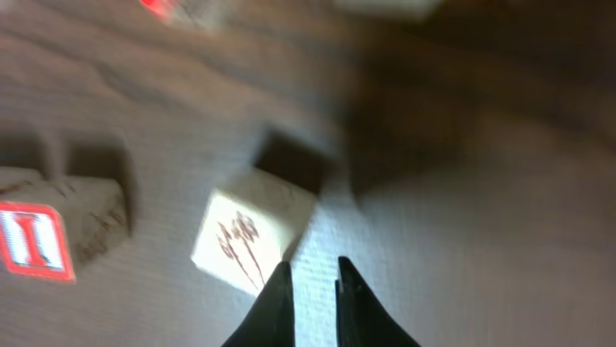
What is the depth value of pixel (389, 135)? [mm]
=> 109 millimetres.
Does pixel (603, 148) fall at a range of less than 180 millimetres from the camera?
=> Yes.
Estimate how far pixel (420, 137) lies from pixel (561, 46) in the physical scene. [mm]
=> 47 millimetres.
